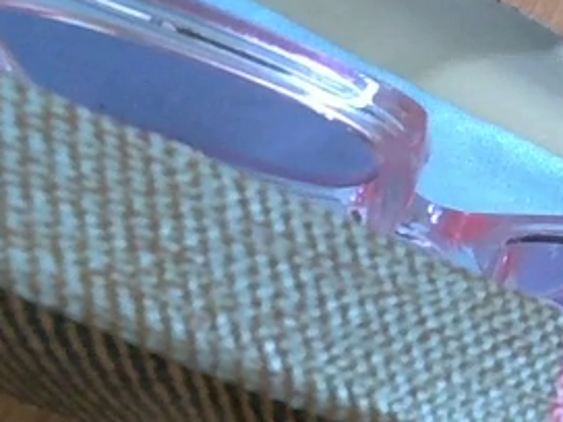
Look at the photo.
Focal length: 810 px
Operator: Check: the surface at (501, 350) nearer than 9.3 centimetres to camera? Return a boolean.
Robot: True
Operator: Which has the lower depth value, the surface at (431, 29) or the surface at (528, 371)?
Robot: The surface at (528, 371)
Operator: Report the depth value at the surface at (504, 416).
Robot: 5.6 centimetres
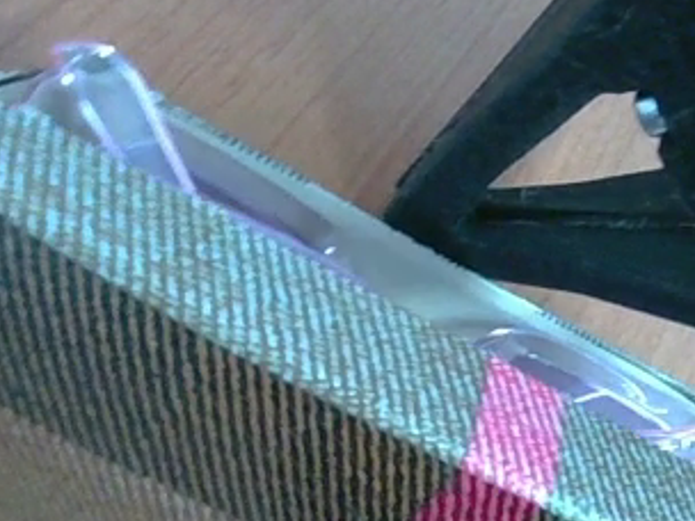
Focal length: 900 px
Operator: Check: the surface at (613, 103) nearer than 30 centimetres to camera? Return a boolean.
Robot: True
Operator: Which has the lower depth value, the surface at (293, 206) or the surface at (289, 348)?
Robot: The surface at (289, 348)
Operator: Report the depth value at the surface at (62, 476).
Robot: 8.5 centimetres
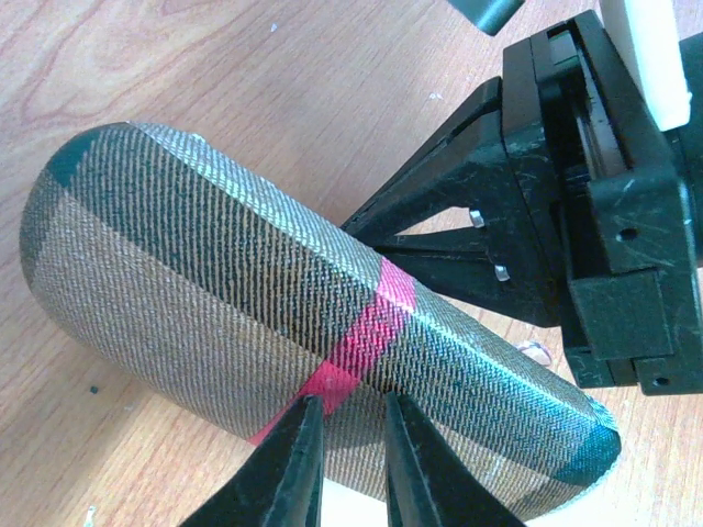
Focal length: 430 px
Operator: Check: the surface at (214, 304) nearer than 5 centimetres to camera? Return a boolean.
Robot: False
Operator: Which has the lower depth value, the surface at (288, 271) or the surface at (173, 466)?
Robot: The surface at (288, 271)
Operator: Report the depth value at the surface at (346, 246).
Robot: 9.1 centimetres
